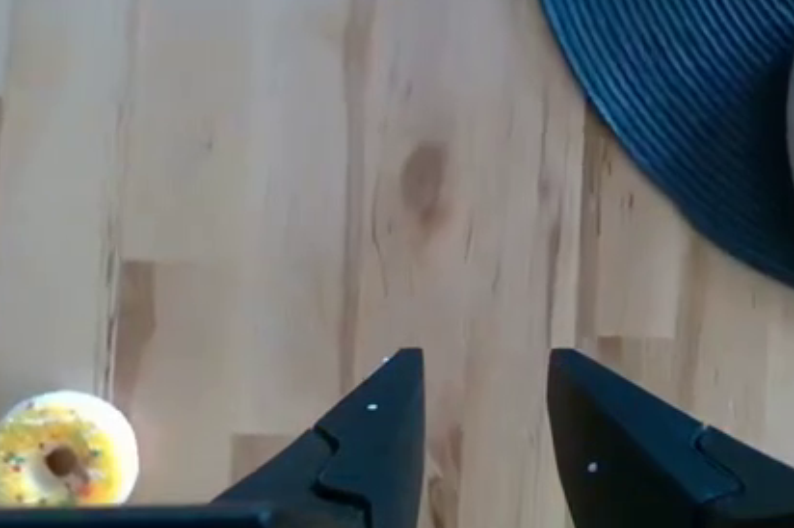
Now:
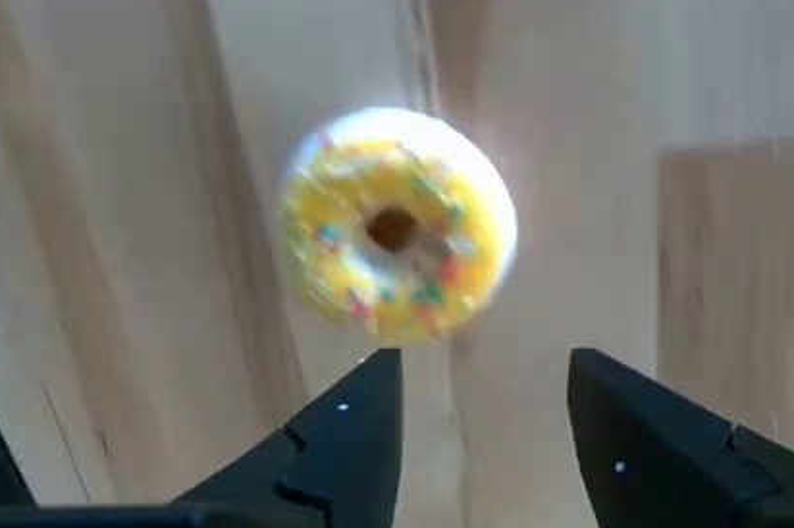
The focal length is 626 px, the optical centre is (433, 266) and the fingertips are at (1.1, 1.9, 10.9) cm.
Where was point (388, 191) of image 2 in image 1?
[60, 437]
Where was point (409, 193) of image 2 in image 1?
[73, 440]
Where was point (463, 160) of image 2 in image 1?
[110, 426]
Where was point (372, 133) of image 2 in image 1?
[59, 404]
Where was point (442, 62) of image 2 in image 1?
[114, 369]
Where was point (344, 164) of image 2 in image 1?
[35, 418]
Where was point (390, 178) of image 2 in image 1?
[62, 429]
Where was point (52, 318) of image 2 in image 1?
out of view
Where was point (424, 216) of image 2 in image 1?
[80, 455]
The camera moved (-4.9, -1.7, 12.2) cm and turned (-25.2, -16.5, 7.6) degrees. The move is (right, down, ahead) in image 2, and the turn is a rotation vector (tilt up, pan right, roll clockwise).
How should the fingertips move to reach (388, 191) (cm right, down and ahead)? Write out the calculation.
Match in image 1: (60, 437)
Lens distortion: small
Without the rotation = (60, 437) rotated by (25.2, 16.5, -7.6) degrees = (287, 183)
Parallax in x = 287 − 388 = -101 px
Pixels from centre = 287 − 433 = -146 px
Depth = (focal length × move right − pixels from centre × move ahead) ÷ parallax = (626 × (-4.9) − (-146) × 12.2) ÷ (-101) = (-3067.4 − (-1781.2)) ÷ (-101) = -1286.2 ÷ (-101) = 12.7 cm
Right of the camera = (x − centre x) × depth ÷ focal length = (388 − 433) × 12.7 ÷ 626 = -0.9 cm
Down from the camera = (y − centre y) × depth ÷ focal length = (191 − 266) × 12.7 ÷ 626 = -1.5 cm
Offset = (right, down, depth) − fingertips = (-0.9, -1.5, 12.7) − (1.1, 1.9, 10.9) = (-2.0, -3.4, 1.8) cm
Would the fingertips close on that exact spot? no
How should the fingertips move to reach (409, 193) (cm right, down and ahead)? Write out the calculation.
Match in image 1: (73, 440)
Lens distortion: small
Without the rotation = (73, 440) rotated by (25.2, 16.5, -7.6) degrees = (297, 184)
Parallax in x = 297 − 409 = -112 px
Pixels from centre = 297 − 433 = -136 px
Depth = (focal length × move right − pixels from centre × move ahead) ÷ parallax = (626 × (-4.9) − (-136) × 12.2) ÷ (-112) = (-3067.4 − (-1659.2)) ÷ (-112) = -1408.2 ÷ (-112) = 12.6 cm
Right of the camera = (x − centre x) × depth ÷ focal length = (409 − 433) × 12.6 ÷ 626 = -0.5 cm
Down from the camera = (y − centre y) × depth ÷ focal length = (193 − 266) × 12.6 ÷ 626 = -1.5 cm
Offset = (right, down, depth) − fingertips = (-0.5, -1.5, 12.6) − (1.1, 1.9, 10.9) = (-1.6, -3.4, 1.7) cm
Would the fingertips close on that exact spot? no
